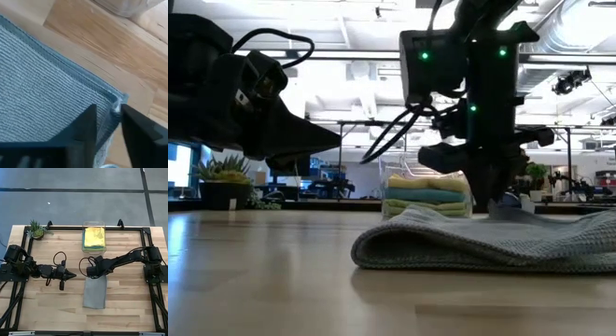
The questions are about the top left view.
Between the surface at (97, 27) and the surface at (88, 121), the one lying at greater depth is the surface at (97, 27).
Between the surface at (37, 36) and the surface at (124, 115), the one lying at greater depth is the surface at (37, 36).
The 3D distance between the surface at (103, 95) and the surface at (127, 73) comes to 32mm.
